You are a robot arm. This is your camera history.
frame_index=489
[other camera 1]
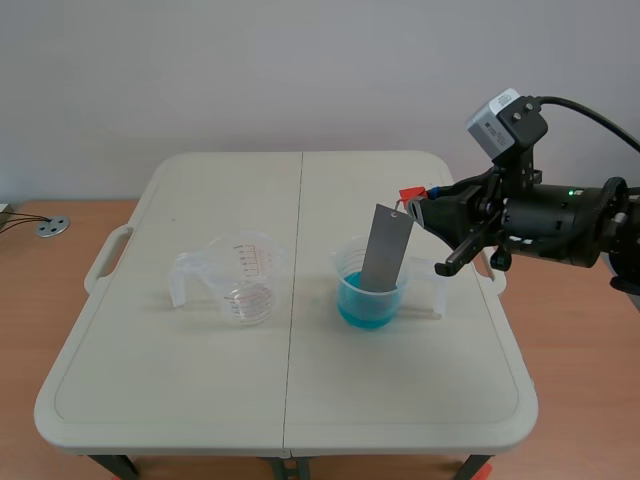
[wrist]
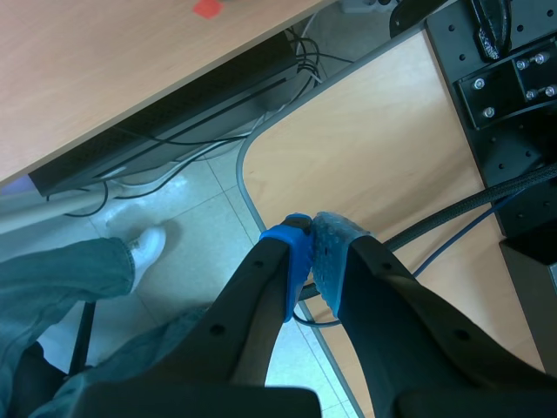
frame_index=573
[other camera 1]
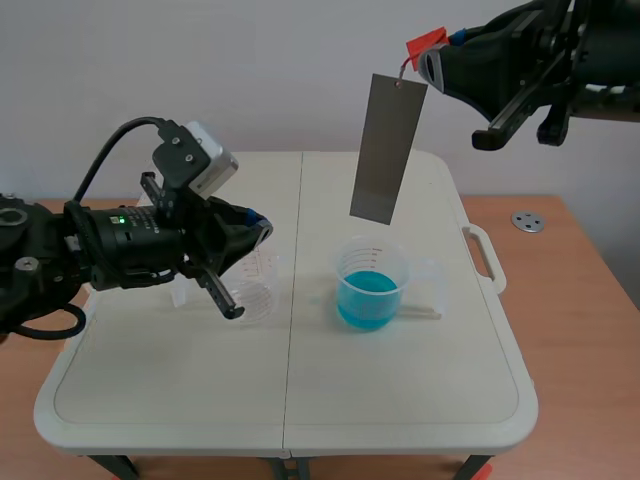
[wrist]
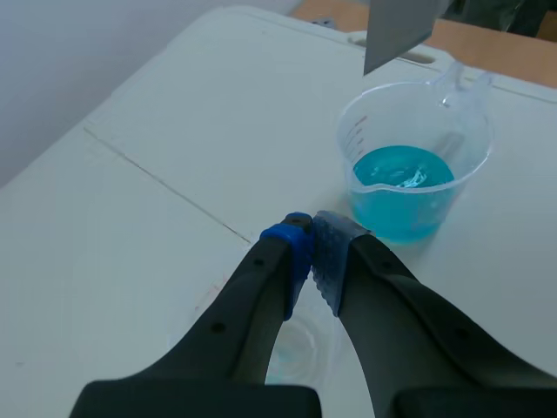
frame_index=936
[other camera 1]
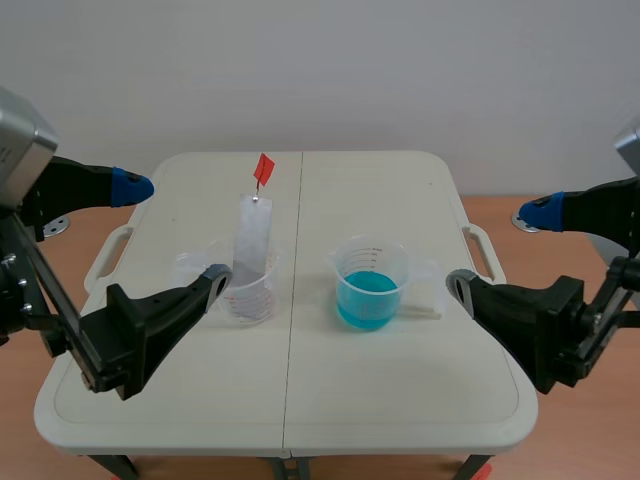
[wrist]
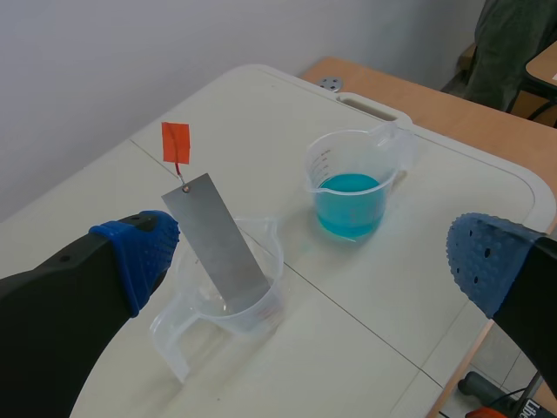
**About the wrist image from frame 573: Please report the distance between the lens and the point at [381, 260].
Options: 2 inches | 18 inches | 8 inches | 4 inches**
4 inches

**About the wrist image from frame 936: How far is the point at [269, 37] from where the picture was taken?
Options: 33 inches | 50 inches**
33 inches

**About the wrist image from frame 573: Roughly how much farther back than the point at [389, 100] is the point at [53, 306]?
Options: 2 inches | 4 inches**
2 inches

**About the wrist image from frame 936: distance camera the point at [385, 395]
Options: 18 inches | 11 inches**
11 inches

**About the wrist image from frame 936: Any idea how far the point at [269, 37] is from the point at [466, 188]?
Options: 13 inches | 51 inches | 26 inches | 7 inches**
26 inches

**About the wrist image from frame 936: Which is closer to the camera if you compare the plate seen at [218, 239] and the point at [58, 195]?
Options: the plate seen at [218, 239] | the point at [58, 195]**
the plate seen at [218, 239]

